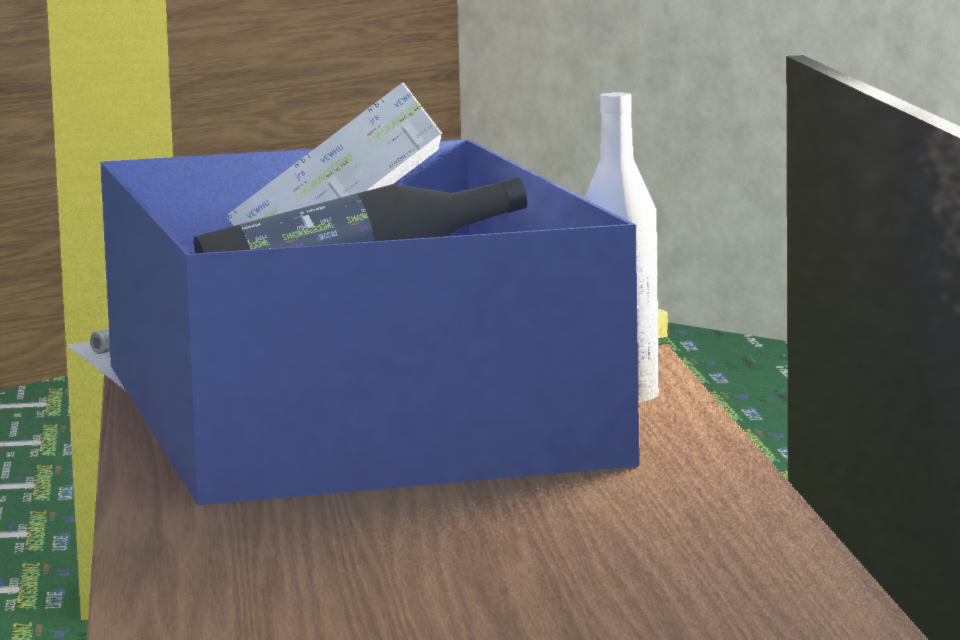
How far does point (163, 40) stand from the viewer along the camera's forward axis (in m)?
4.117

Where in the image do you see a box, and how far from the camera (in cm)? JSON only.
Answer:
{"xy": [351, 159], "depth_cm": 269.7}

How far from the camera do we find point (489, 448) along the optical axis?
252.7cm

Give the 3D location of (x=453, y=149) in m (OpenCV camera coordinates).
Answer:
(-0.029, -0.184, 3.085)

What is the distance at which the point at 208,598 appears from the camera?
220.1cm

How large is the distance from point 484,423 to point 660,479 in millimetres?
163

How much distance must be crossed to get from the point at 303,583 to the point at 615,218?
0.516 metres

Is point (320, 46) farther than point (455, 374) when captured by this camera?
Yes

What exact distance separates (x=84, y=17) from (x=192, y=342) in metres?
1.747

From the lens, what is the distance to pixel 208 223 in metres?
3.033

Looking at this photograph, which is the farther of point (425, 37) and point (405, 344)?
point (425, 37)

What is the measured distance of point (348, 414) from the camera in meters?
2.488

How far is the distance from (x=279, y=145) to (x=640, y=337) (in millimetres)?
3588

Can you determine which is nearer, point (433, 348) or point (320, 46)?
point (433, 348)

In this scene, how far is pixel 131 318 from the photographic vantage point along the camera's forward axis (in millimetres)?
2832

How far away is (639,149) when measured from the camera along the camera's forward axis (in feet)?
20.804

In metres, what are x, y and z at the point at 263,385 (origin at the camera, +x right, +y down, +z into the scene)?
(-0.187, 0.057, 2.464)

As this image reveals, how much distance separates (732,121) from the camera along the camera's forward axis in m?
6.141
